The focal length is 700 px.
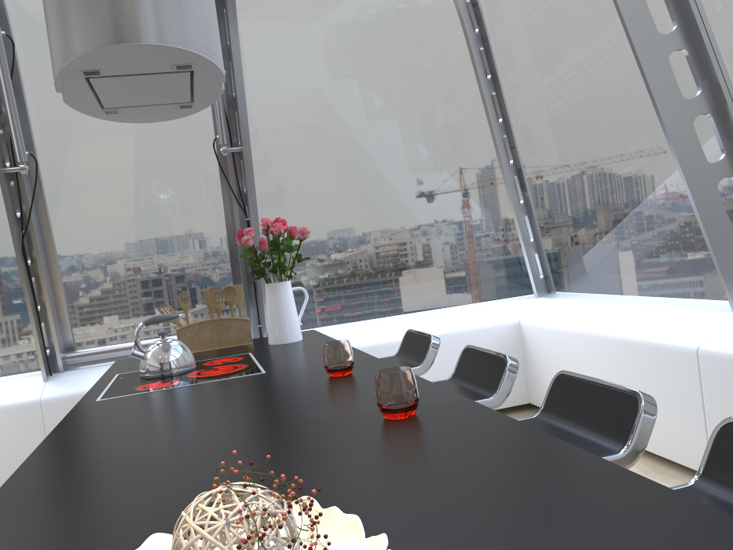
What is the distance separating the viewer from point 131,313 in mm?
4584

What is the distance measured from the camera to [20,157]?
153 inches

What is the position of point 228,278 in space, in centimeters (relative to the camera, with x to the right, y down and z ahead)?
(-93, 2, 469)

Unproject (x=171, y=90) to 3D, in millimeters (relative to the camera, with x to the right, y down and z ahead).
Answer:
(-748, -708, 2676)

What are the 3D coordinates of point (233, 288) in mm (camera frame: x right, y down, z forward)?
(-651, 67, 3417)

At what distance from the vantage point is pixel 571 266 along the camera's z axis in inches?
193

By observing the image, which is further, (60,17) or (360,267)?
(360,267)

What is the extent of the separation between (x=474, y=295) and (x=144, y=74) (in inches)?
126

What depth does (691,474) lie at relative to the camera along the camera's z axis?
3247 millimetres

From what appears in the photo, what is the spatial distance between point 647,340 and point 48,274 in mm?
3465

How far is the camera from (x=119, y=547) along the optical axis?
99cm

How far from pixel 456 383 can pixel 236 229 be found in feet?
8.15

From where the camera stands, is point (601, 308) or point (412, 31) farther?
point (412, 31)

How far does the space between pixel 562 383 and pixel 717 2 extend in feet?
6.48

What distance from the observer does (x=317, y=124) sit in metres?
4.56

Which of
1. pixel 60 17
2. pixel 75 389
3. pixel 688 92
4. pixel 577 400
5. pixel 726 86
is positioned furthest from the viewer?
pixel 75 389

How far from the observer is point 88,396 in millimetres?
2423

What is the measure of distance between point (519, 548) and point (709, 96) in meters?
2.79

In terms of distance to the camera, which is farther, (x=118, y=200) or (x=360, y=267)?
(x=360, y=267)

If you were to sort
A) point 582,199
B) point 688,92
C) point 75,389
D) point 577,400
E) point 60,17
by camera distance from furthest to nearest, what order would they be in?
point 582,199 → point 75,389 → point 688,92 → point 60,17 → point 577,400

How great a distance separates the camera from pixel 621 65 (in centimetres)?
354

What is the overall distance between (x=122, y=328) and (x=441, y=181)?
2382 mm

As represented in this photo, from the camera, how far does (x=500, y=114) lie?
4818mm
